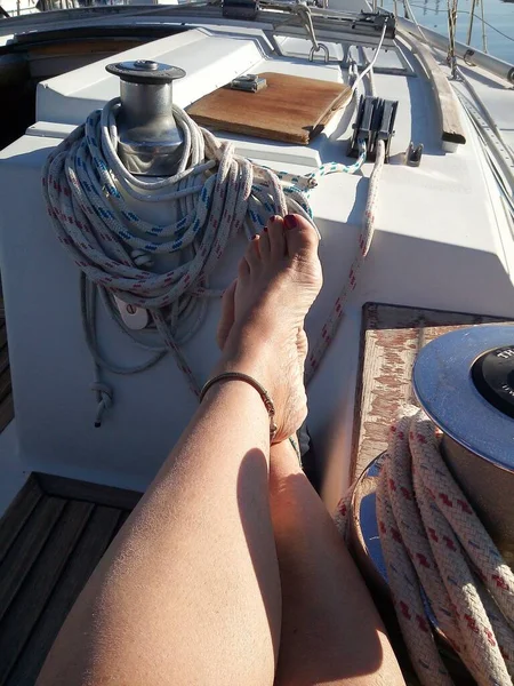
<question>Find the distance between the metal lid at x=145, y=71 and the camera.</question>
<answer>1.7 m</answer>
